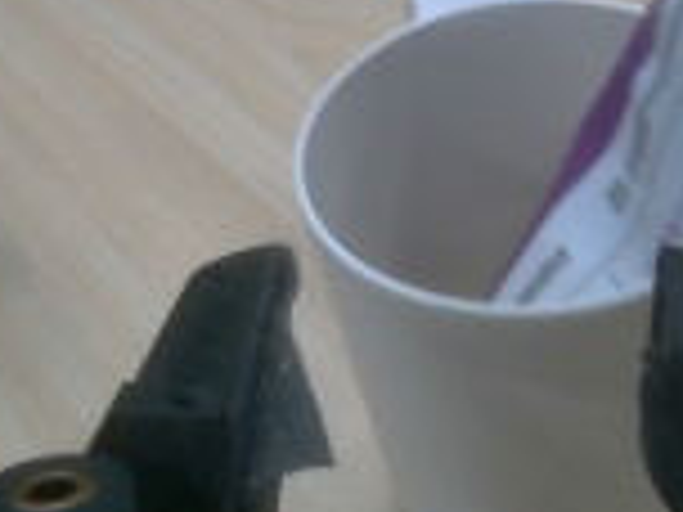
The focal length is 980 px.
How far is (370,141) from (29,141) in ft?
0.68

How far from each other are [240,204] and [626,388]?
17.7cm

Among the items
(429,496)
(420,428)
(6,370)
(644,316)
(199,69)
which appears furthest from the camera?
(199,69)

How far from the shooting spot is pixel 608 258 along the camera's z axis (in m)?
0.16

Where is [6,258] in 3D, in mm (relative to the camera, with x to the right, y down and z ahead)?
(-104, 1, 309)

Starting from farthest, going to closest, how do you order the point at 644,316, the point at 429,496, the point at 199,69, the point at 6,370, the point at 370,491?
the point at 199,69
the point at 6,370
the point at 370,491
the point at 429,496
the point at 644,316

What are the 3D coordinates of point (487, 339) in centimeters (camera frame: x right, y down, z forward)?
(2.1, 1.2, 13.9)

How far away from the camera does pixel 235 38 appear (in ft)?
1.21

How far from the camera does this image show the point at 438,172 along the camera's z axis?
0.19 metres

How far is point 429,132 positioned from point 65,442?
0.13 metres

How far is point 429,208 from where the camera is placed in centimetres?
19.5

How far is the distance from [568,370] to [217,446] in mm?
82

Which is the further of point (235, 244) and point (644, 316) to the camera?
point (235, 244)

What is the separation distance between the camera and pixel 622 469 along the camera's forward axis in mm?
167

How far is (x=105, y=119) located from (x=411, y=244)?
186mm

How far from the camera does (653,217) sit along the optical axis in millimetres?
148

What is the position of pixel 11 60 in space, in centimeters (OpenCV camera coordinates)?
(-12.9, -7.7, 38.6)

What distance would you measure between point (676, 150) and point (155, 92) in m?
0.25

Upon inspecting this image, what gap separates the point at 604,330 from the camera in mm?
135

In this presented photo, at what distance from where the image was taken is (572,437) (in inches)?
6.19

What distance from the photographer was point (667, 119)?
0.459 feet

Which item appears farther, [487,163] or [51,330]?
[51,330]

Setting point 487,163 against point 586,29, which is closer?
point 586,29
